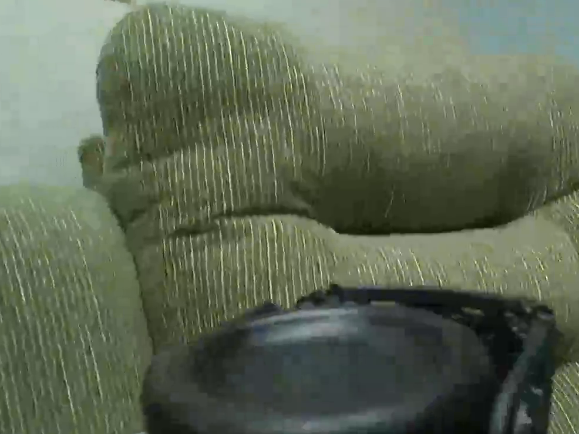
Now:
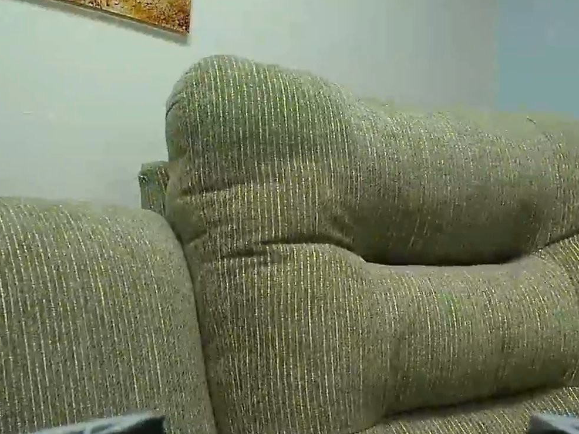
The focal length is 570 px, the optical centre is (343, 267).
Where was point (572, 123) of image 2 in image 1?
[563, 66]
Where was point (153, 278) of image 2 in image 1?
[85, 267]
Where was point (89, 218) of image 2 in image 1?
[7, 201]
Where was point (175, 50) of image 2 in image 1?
[113, 7]
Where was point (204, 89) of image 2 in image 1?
[135, 42]
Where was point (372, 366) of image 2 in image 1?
hidden
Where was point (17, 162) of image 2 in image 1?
out of view
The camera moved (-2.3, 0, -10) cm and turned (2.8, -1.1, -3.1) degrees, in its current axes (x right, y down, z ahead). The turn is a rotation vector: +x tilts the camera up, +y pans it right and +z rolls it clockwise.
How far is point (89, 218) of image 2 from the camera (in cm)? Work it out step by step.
In image 1: (7, 201)
Lens distortion: too large to triangulate
Depth ≈ 64.2 cm
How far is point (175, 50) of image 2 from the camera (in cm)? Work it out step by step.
In image 1: (113, 7)
Lens distortion: too large to triangulate
Depth ≈ 98.4 cm
